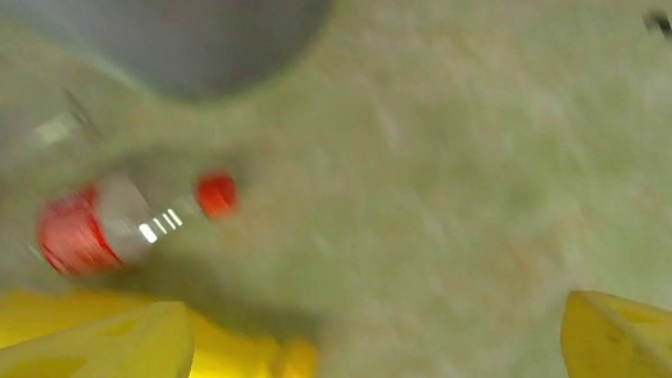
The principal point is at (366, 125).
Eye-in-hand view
Input: Please determine the vector pointing from the gripper's fingertips to the red label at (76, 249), with components in cm along the camera axes (x right, y down, z forward).
Output: (-19.5, 4.6, 23.6)
Input: Output the position of the yellow bottle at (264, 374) minus the position of the fingertips, along camera axes x right, y down, z forward, in cm.
Output: (-6.3, 11.4, 20.7)
